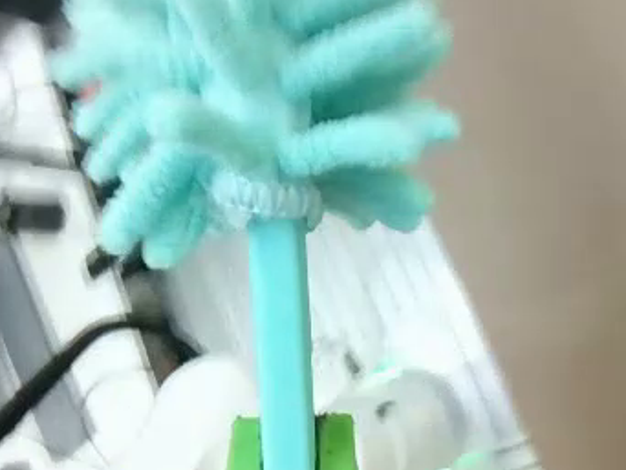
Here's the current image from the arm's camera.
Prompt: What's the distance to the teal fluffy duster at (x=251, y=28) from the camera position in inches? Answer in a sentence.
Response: The camera sees the teal fluffy duster at (x=251, y=28) at a depth of 4.8 inches.

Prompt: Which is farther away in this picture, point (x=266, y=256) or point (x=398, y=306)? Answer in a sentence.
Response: As for point (x=266, y=256) and point (x=398, y=306), the farther away is point (x=398, y=306).

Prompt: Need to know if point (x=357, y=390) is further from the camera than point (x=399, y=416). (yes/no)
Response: Yes

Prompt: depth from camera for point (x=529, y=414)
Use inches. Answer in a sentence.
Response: The depth at point (x=529, y=414) is 24.3 inches.

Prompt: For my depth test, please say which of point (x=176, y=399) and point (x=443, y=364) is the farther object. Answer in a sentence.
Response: Of point (x=176, y=399) and point (x=443, y=364), the more remote from the camera is point (x=443, y=364).

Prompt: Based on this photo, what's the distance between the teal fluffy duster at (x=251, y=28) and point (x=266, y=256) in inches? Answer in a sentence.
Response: The actual distance between the teal fluffy duster at (x=251, y=28) and point (x=266, y=256) is close to 1.8 inches.

